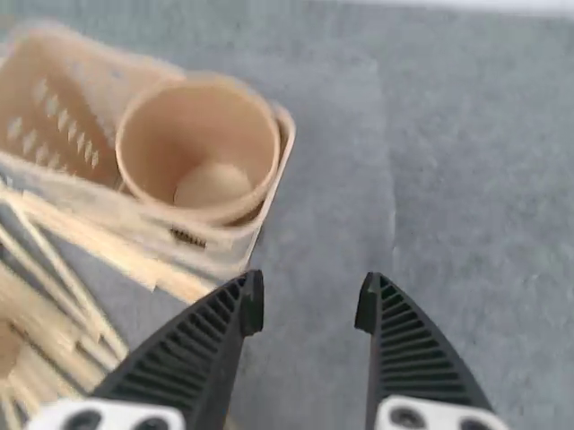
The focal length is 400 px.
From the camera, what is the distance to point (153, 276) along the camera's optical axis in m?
0.326

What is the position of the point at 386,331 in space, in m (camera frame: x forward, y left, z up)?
(0.101, -0.023, -0.029)

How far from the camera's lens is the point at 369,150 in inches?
15.61

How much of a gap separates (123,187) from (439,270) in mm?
290

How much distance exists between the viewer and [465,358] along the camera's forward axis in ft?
1.160

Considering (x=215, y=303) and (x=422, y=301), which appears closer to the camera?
(x=215, y=303)

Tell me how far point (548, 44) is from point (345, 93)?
0.269 metres

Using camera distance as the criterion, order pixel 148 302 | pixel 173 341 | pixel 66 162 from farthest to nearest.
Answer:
pixel 148 302
pixel 66 162
pixel 173 341

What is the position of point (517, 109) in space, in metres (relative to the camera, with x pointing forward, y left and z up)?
(0.441, -0.241, 0.115)

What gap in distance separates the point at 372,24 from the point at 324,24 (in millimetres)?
55

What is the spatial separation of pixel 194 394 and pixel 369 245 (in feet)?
0.981

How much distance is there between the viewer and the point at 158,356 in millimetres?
90

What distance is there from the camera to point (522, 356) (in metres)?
0.362

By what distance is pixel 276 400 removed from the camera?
1.045 feet

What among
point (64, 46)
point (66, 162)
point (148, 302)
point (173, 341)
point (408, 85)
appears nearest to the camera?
point (173, 341)

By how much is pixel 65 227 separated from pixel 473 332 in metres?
0.356

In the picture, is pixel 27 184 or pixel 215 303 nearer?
pixel 215 303

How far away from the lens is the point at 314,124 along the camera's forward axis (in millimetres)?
394

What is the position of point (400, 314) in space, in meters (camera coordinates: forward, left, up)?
(0.107, -0.028, -0.026)

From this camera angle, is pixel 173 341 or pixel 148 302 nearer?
pixel 173 341

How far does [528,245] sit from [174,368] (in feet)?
1.303

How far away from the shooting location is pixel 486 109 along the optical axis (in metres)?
0.434

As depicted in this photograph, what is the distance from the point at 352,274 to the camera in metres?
0.357
